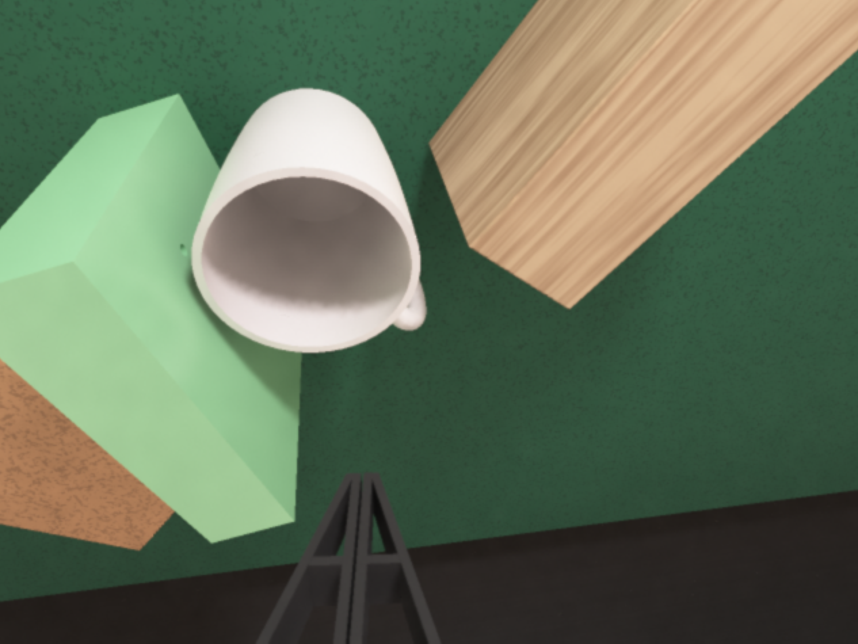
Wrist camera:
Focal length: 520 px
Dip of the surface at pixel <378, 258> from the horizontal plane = 87 deg
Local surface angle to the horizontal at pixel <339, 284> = 87 deg
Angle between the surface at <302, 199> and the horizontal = 0 deg
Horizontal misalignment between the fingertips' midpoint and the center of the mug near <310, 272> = 16 mm
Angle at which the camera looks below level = 48 deg
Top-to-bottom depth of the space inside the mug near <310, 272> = 94 mm
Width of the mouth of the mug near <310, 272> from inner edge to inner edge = 76 mm
